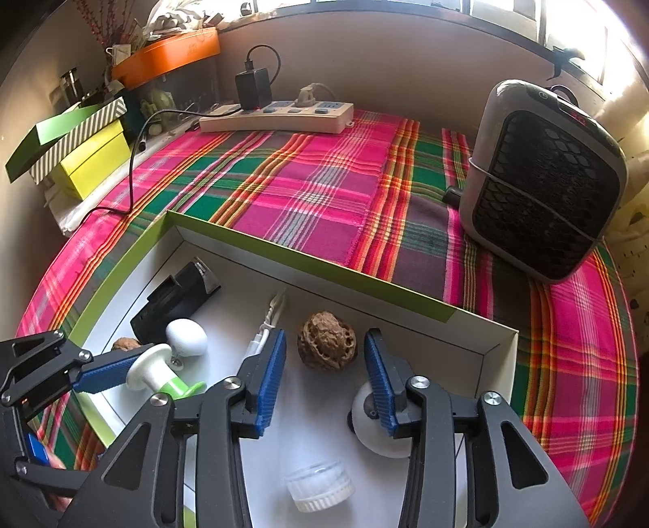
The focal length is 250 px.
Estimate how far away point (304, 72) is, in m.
0.372
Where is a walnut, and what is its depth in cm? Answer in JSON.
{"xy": [327, 345], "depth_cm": 10.6}
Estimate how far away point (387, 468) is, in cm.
9.2
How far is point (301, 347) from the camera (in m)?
0.113
